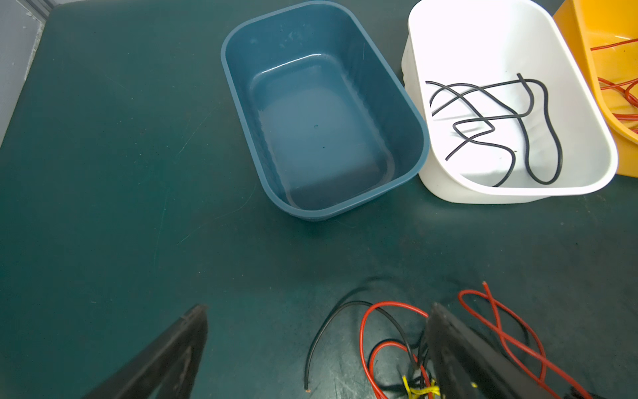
Along the gripper's pointing direction, the blue tub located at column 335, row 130 lies ahead of the fingertips by 23 centimeters.
For the jaws to point directly at the blue tub, the camera frame direction is up.
Aligning the TCP with the blue tub requires a shift to the right.
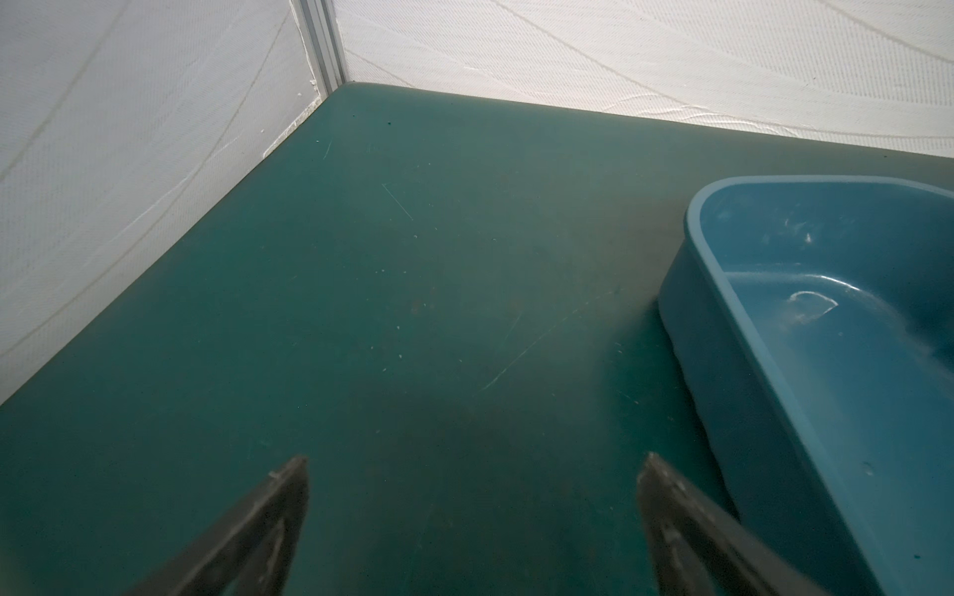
Along the gripper's pointing direction, the blue tub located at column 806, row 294 lies ahead of the fingertips by 12 centimeters.
Aligning the TCP with the blue tub requires a shift to the right.
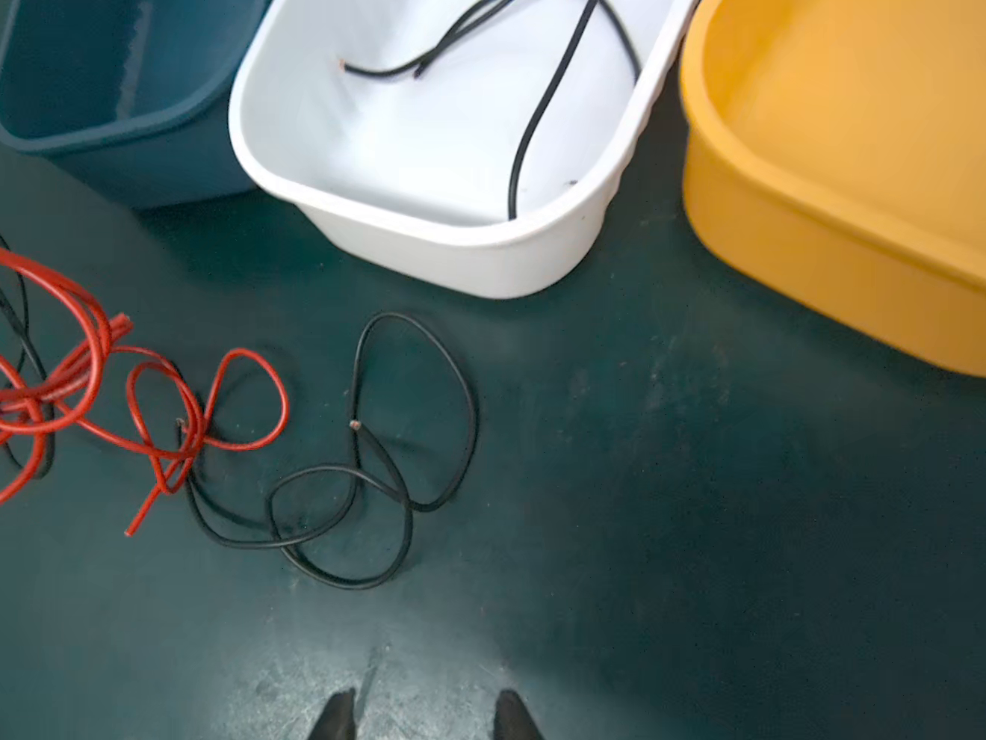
Along the gripper's pointing direction, the yellow tub located at column 899, row 179 lies ahead of the fingertips by 14 centimeters.
Aligning the TCP with the white tub located at column 391, row 157 requires a shift to the left.
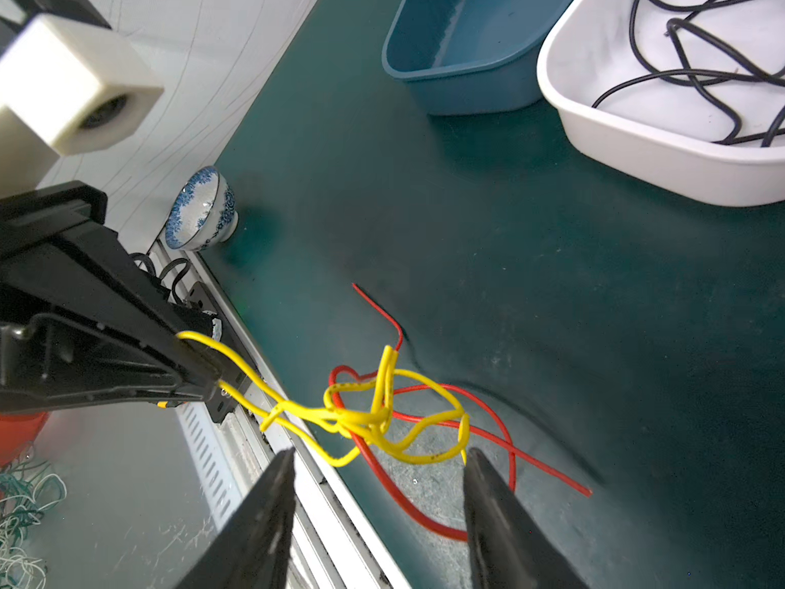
Along the gripper's pointing direction, the blue tub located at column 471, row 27 lies ahead of the fingertips by 37 centimeters.
Aligning the TCP with the blue tub requires a shift to the right.
